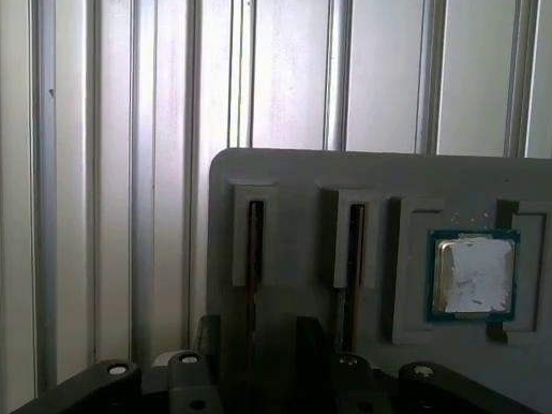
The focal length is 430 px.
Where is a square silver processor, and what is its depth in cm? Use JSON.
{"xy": [475, 263], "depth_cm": 16.2}
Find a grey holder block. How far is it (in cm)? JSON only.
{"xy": [243, 193], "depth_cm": 14.7}
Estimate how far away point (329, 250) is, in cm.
16.1
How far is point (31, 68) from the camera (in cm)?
16.8
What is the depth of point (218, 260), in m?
0.168
